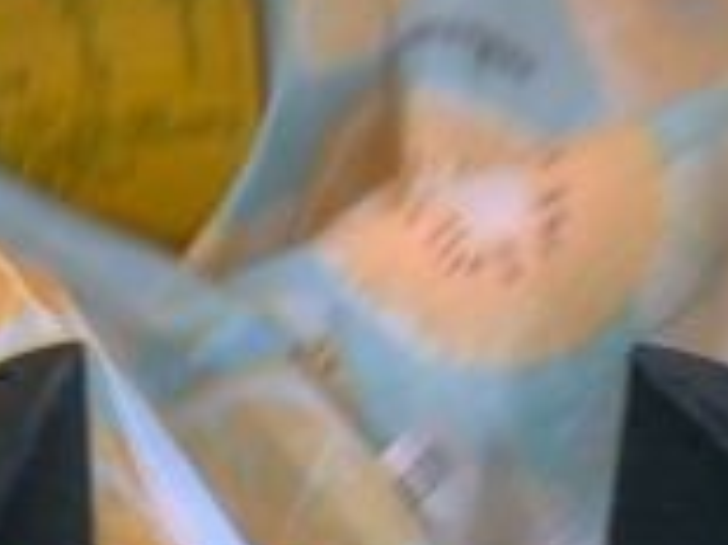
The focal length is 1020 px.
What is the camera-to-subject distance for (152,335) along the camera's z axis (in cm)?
12.3

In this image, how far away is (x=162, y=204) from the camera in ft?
0.492

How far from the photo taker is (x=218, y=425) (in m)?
0.118

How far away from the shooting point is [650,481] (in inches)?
3.59

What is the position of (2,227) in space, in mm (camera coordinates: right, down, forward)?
(-45, -6, 125)

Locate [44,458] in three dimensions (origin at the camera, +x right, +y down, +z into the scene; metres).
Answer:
(-0.025, 0.015, 0.078)

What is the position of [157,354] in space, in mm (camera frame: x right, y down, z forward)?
(-25, 10, 122)

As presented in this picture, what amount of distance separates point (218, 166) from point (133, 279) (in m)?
0.029

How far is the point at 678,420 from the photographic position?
88 millimetres

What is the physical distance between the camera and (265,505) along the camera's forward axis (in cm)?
11.1

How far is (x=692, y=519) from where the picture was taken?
0.279 ft

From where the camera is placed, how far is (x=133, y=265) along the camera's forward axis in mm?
127

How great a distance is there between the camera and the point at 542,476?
12.4 centimetres
